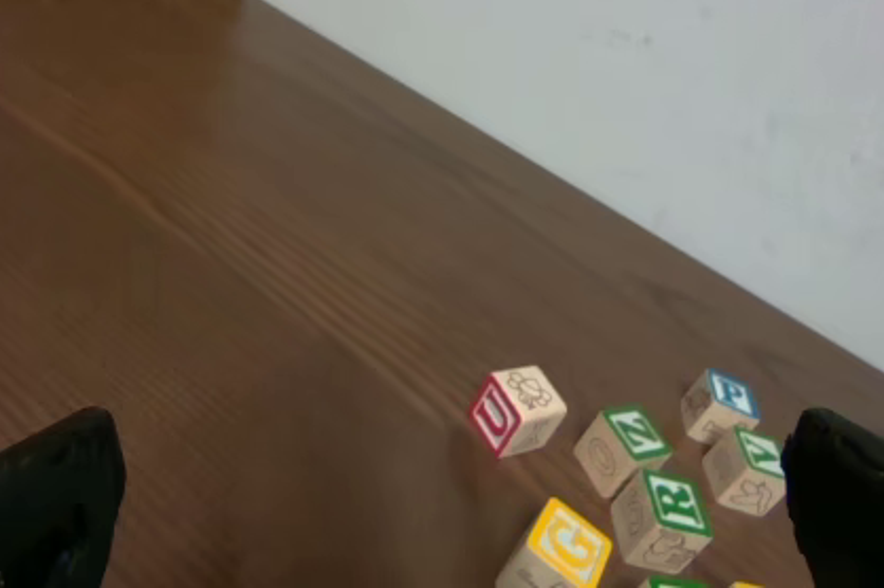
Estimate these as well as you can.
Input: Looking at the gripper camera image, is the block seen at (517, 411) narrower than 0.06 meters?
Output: yes
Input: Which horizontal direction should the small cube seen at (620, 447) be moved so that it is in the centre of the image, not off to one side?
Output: left
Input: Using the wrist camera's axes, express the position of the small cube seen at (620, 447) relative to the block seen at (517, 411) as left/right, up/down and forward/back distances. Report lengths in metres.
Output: 0.051 meters right, 0.020 meters down, 0.010 meters forward
